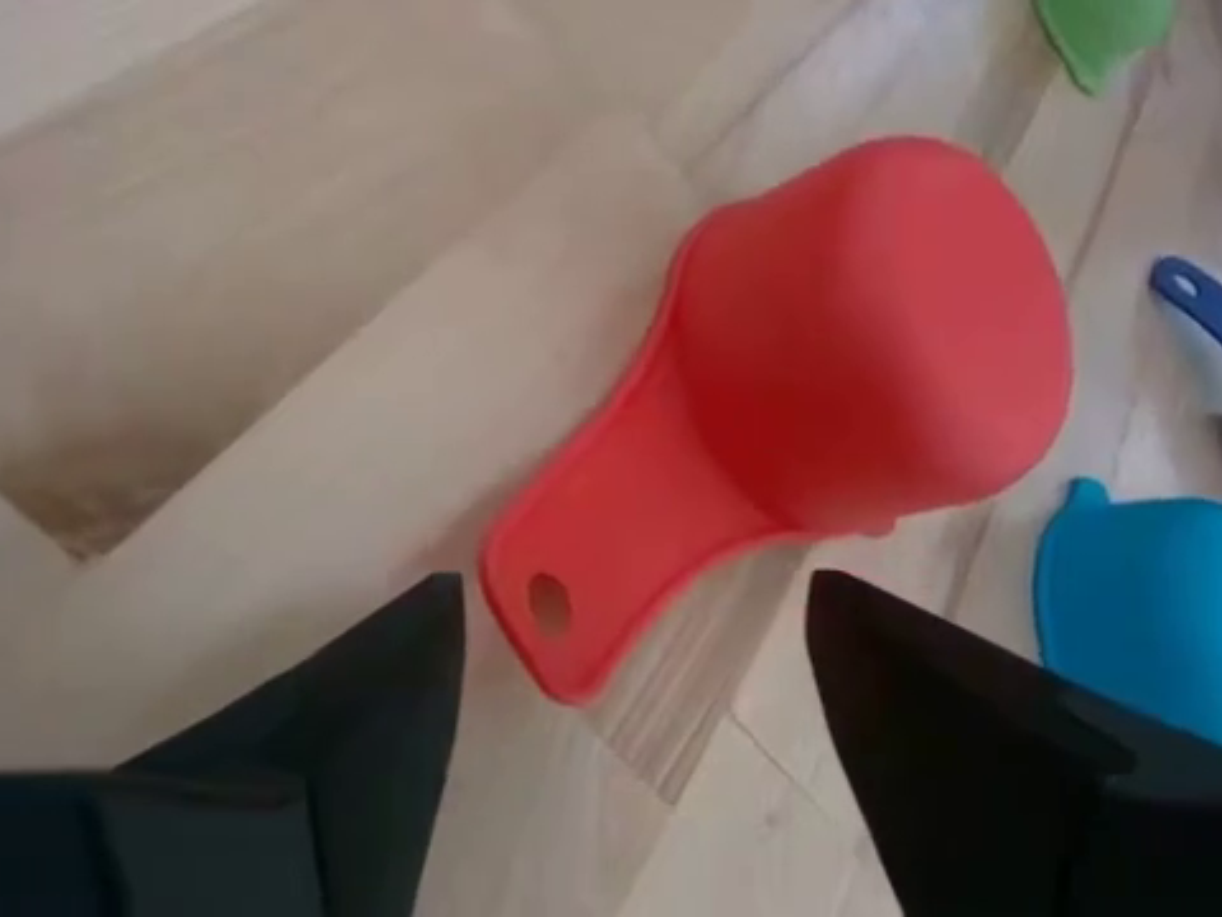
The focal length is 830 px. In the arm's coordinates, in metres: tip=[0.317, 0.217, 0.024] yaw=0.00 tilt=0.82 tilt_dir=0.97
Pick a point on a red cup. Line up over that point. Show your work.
Red cup: pixel (841, 398)
Going straight down, the gripper lands at: (544, 617)
Error right in the picture ≈ 0.041 m
Error up in the picture ≈ 0.036 m
Picture right, in the arm's axes = (cos(yaw), sin(yaw)) = (cos(0.00), sin(0.00)) = (1.000, 0.000)
Picture up, in the arm's axes = (-sin(yaw), cos(yaw)) = (0.000, 1.000)
Move = error right · picture right + error up · picture up = 0.041 · (1.000, 0.000) + 0.036 · (0.000, 1.000) = (0.041, 0.036) m
Target = tip + move = (0.317, 0.217) + (0.041, 0.036) = (0.358, 0.253) m
Length of the move = √(0.041² + 0.036²) = 0.055 m
Lined up already (within 0.02 m)? 0.055 ≥ 0.02, so no
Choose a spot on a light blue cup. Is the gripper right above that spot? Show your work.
Light blue cup: pixel (1169, 602)
Going straight down, the gripper lands at: (544, 617)
Error right in the picture ≈ 0.161 m
Error up in the picture ≈ 0.010 m
Picture right, in the arm's axes = (cos(yaw), sin(yaw)) = (cos(0.00), sin(0.00)) = (1.000, 0.000)
Picture up, in the arm's axes = (-sin(yaw), cos(yaw)) = (0.000, 1.000)
Move = error right · picture right + error up · picture up = 0.161 · (1.000, 0.000) + 0.010 · (0.000, 1.000) = (0.161, 0.010) m
Target = tip + move = (0.317, 0.217) + (0.161, 0.010) = (0.478, 0.227) m
Length of the move = √(0.161² + 0.010²) = 0.161 m
Lined up (within 0.02 m)? 0.161 ≥ 0.02, so no
